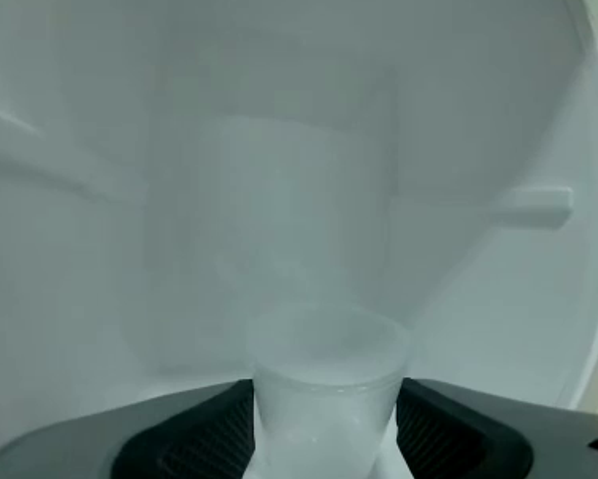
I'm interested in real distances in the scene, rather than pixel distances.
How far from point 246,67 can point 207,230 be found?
128mm

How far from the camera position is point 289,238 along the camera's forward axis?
0.185m

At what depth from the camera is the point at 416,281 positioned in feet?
0.629

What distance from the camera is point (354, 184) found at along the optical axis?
0.197 m

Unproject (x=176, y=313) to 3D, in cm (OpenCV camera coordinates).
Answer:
(-9.3, 5.4, 16.7)

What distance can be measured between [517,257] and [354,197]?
0.430 feet

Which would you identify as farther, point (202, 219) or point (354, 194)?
point (354, 194)

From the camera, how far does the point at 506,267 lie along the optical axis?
0.125 meters

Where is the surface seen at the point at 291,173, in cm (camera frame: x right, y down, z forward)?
(-0.6, -5.0, 18.1)

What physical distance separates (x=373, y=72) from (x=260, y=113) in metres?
0.113

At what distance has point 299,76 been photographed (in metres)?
0.176

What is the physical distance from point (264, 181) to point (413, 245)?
0.443 feet

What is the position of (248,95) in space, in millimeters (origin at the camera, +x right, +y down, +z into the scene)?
(-39, -108, 168)

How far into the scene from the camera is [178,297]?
0.166 metres

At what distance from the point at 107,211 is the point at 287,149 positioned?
0.449ft

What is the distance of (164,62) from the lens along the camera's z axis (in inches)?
5.89

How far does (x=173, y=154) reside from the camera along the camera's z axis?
6.22 inches

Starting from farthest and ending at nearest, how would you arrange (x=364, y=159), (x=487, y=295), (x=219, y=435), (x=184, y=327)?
(x=364, y=159) → (x=184, y=327) → (x=487, y=295) → (x=219, y=435)

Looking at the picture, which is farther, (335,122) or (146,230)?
(335,122)

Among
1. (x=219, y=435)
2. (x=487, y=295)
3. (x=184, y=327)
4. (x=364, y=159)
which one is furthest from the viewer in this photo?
(x=364, y=159)

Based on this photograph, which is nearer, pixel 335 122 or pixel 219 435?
pixel 219 435

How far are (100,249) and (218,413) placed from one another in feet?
0.495

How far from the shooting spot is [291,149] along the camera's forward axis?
7.07 inches
